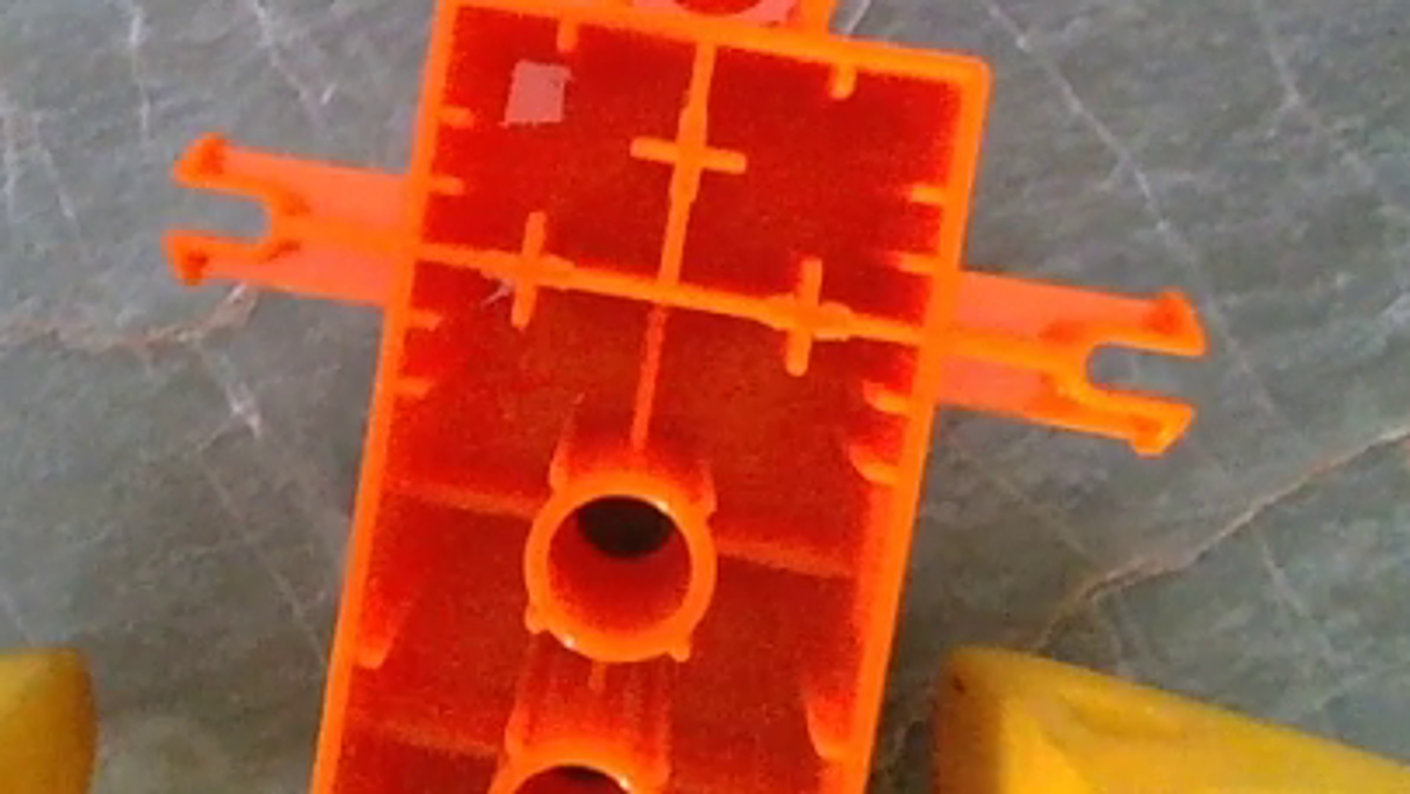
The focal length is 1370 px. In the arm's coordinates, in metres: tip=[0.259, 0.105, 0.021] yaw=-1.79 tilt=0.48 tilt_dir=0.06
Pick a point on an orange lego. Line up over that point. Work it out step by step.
Orange lego: at (677, 294)
Spot straight below the gripper: (513, 716)
Error right in the image ~ 0.012 m
Error up in the image ~ 0.030 m
Image right, in the arm's axes = (cos(yaw), sin(yaw)) = (cos(-1.79), sin(-1.79)) = (-0.217, -0.976)
Image up, in the arm's axes = (-sin(yaw), cos(yaw)) = (0.976, -0.217)
Move = error right * image right + error up * image up = 0.012 * (-0.217, -0.976) + 0.030 * (0.976, -0.217) = (0.027, -0.018) m
Target = tip + move = (0.259, 0.105) + (0.027, -0.018) = (0.286, 0.087) m
Distance to move = sqrt(0.027**2 + (-0.018)**2) = 0.032 m
Lined up to begin with (within 0.02 m)? 0.032 >= 0.02, so no
